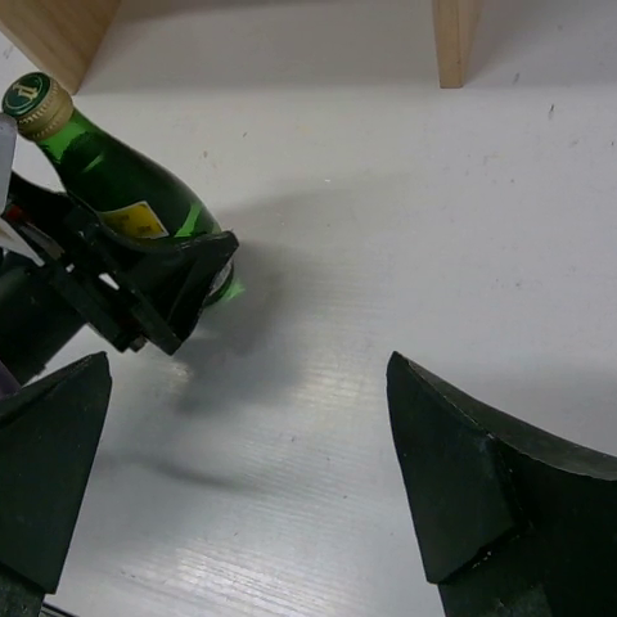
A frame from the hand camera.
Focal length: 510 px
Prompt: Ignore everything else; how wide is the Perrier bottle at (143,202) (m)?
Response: Around 0.034 meters

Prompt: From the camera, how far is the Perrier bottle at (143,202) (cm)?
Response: Around 25.5 centimeters

